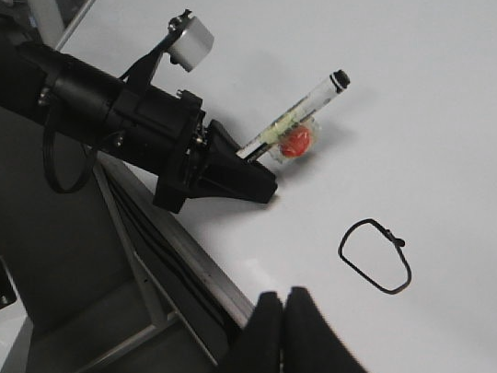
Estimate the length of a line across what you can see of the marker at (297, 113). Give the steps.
Physical span ≈ 10.4 cm
Edge pixels: (243, 157), (346, 75)
Apparent span = √((346 - 243)² + (157 - 75)²) = 132 px
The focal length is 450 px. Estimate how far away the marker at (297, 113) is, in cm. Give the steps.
Distance from the camera = focal length · physical span / apparent span = 450 · 10.4 / 132 = 35.5 cm
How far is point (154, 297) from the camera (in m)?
1.121
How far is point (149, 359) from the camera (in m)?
1.186
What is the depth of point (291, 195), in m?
0.391
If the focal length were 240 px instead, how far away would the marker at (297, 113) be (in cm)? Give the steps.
Distance from the camera = focal length · physical span / apparent span = 240 · 10.4 / 132 = 18.9 cm
